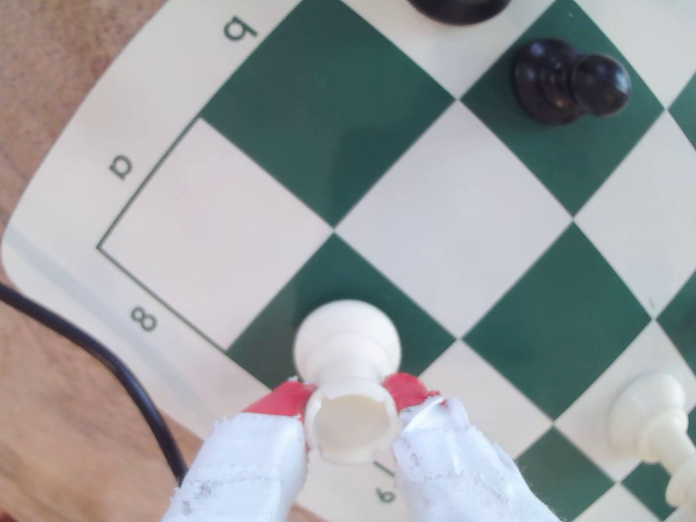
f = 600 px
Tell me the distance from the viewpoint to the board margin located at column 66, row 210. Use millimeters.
117 millimeters
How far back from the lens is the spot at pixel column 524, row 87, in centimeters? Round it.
11 centimeters
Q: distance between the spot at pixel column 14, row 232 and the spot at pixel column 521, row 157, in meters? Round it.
0.11 meters
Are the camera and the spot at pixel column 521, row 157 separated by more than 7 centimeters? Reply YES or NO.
YES
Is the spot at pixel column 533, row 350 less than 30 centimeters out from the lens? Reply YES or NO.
YES
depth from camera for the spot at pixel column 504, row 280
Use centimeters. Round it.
12 centimeters
